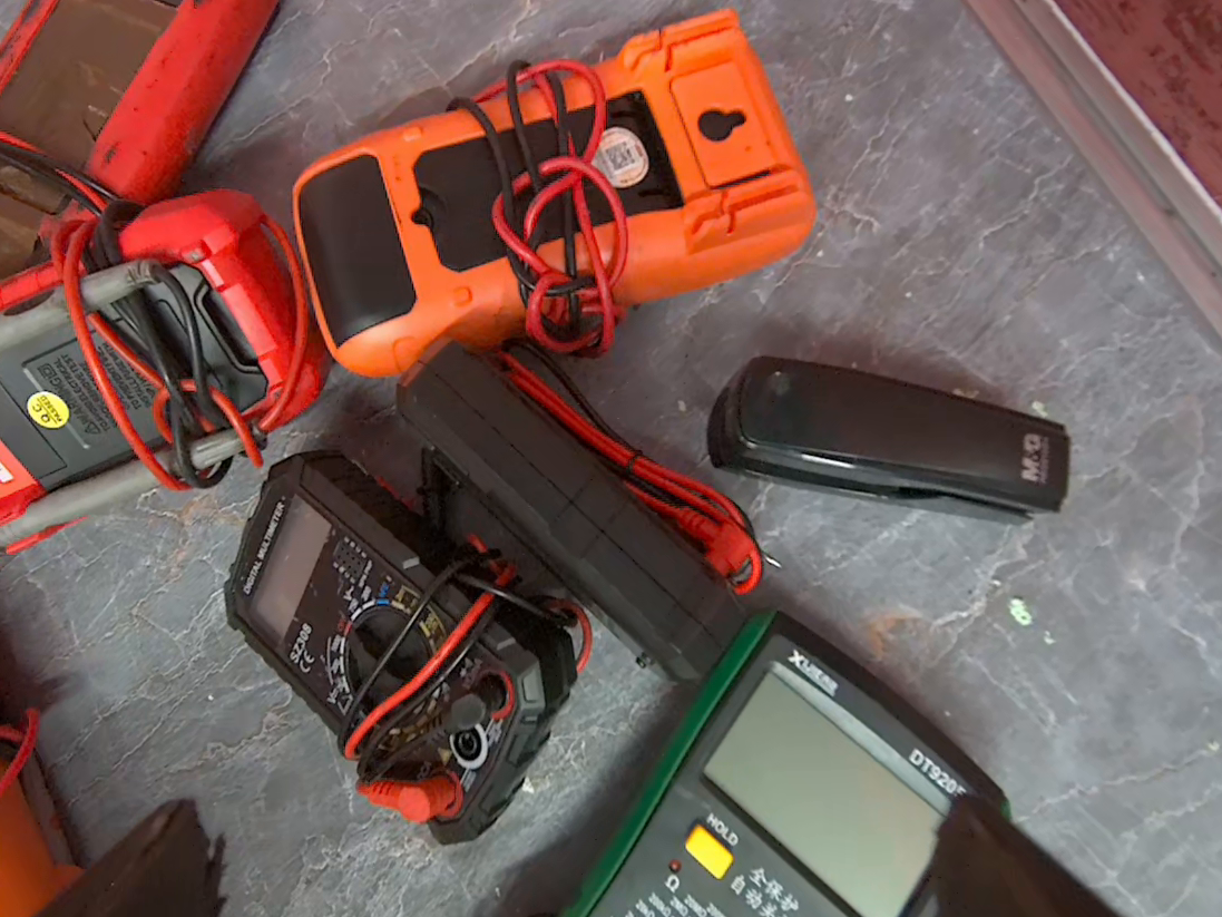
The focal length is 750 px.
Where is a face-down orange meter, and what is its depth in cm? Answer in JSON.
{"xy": [434, 244], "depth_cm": 24.1}
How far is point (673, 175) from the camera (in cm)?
25.2
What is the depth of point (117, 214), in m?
0.24
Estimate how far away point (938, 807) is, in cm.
21.3
